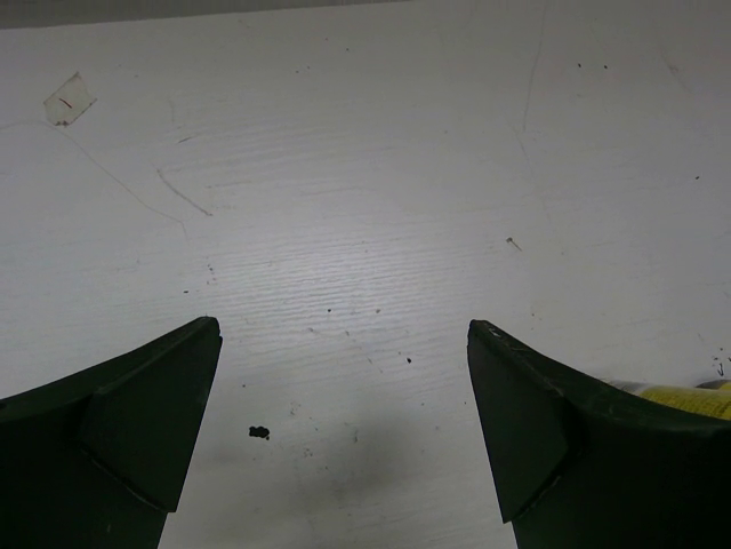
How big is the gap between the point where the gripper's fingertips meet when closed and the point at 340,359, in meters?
0.09

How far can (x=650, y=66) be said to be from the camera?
0.30 m

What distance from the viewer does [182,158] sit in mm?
253

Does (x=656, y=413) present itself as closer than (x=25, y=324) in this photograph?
Yes

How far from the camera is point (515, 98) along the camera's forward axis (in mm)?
282

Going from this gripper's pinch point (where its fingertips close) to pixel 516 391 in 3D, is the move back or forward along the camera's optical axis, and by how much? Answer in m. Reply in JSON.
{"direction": "back", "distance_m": 0.046}

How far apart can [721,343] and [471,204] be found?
16.9 centimetres

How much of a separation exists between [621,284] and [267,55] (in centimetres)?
25.3

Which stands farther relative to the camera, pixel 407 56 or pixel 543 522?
pixel 407 56

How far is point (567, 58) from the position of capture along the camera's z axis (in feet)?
0.96

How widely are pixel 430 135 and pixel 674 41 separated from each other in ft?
0.63

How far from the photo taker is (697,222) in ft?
0.91

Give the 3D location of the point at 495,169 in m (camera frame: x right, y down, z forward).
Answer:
(0.084, -0.066, 0.270)

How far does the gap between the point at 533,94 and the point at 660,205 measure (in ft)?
0.34

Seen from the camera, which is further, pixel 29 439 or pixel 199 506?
pixel 199 506

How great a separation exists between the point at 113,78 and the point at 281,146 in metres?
0.11

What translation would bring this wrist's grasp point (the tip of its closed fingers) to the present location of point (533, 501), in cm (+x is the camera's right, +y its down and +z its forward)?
(4.3, 3.0, -5.6)

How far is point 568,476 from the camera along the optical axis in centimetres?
7.8

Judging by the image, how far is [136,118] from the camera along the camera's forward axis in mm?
255

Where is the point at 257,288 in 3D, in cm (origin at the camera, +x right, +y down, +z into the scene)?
(-5.3, 0.5, 24.2)

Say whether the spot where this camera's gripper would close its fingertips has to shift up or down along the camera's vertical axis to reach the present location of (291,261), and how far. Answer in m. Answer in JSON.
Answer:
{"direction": "up", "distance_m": 0.026}

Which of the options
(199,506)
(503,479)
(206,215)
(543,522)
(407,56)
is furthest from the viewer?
(407,56)

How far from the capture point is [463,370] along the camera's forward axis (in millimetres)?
244

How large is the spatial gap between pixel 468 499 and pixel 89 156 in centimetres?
27.6

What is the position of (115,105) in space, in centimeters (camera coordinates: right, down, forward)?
(-13.8, -9.9, 25.5)

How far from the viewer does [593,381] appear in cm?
9.3

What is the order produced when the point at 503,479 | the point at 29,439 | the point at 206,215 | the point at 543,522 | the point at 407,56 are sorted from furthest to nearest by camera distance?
1. the point at 407,56
2. the point at 206,215
3. the point at 503,479
4. the point at 543,522
5. the point at 29,439
